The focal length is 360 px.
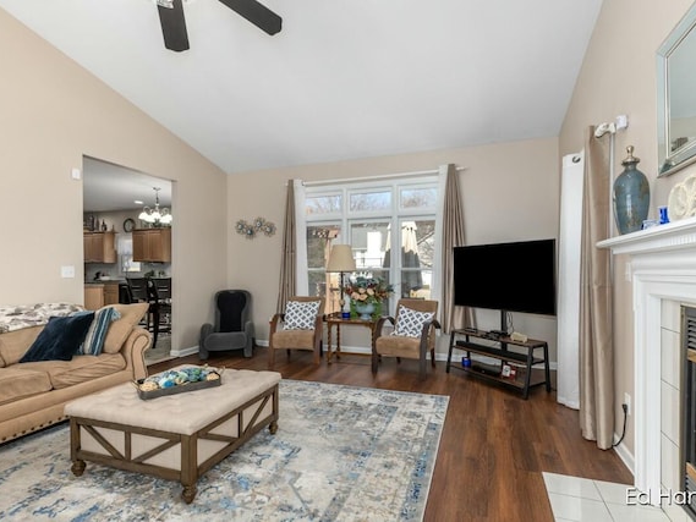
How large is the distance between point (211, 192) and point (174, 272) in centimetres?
139

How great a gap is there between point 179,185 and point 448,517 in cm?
498

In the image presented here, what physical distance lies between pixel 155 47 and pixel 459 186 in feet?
12.3

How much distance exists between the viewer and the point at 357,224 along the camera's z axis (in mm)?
5369

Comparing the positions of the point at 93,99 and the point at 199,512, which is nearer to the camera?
the point at 199,512

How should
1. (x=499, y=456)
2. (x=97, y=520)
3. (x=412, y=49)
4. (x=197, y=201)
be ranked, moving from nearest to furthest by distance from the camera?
(x=97, y=520)
(x=499, y=456)
(x=412, y=49)
(x=197, y=201)

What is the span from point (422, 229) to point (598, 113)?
2531 mm

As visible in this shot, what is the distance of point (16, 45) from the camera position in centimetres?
343

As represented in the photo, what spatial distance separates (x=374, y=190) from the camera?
526cm

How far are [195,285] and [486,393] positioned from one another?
4.15 m

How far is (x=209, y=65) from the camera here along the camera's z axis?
3.79m

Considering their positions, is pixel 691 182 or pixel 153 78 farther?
pixel 153 78

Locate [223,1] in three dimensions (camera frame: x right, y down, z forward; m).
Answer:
(-0.80, -1.66, 2.31)

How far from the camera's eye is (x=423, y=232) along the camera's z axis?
5.02 metres

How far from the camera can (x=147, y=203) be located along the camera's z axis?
802 centimetres

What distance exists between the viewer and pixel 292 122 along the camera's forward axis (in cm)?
458

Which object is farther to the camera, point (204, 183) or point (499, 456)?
point (204, 183)

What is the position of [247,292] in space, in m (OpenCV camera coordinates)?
(-1.55, 0.49, 5.58)

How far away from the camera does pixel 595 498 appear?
189 centimetres

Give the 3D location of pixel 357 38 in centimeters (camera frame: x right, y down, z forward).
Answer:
(9, -203, 326)

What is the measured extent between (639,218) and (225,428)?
261 cm

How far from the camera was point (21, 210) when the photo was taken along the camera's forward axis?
3449 millimetres

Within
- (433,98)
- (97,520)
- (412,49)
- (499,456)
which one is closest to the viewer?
(97,520)
